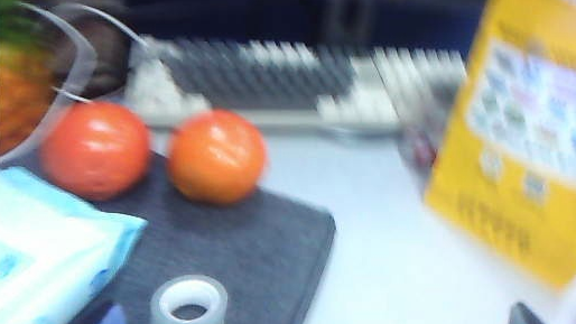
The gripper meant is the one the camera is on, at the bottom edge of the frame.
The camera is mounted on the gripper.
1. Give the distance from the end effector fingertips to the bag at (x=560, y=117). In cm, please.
34.4 cm.
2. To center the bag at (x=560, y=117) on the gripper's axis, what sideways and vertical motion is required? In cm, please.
16.1 cm to the right; 12.1 cm down.
